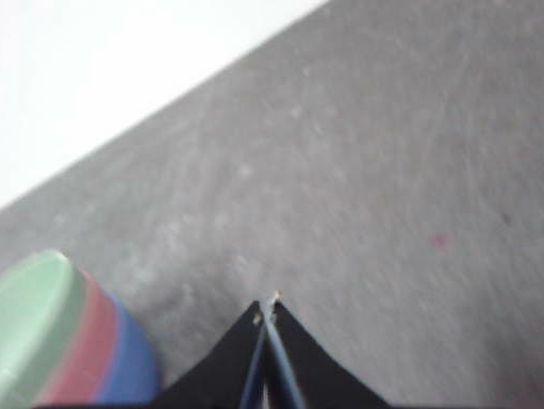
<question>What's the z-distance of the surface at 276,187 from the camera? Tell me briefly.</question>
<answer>The depth is 17.0 inches.</answer>
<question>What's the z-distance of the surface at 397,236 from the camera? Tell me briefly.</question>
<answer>The depth is 12.2 inches.</answer>
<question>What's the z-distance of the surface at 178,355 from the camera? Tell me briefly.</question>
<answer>The depth is 13.6 inches.</answer>
